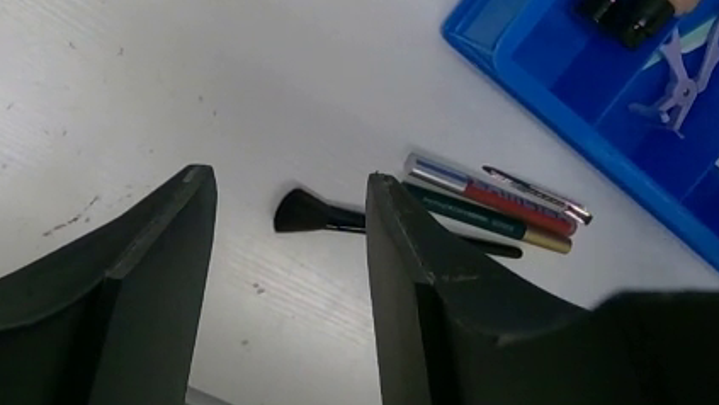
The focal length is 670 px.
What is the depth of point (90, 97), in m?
0.376
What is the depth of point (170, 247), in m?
0.110
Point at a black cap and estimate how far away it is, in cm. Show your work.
Pixel: (646, 9)
Edges: (623, 1), (655, 32)
Apparent size = √((655 - 623)² + (32 - 1)²) = 45 px
Real size ≈ 2.3 cm
Depth = focal length × real size / apparent size = 670 × 2.3 / 45 = 34.2 cm
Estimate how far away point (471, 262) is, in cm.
9.1
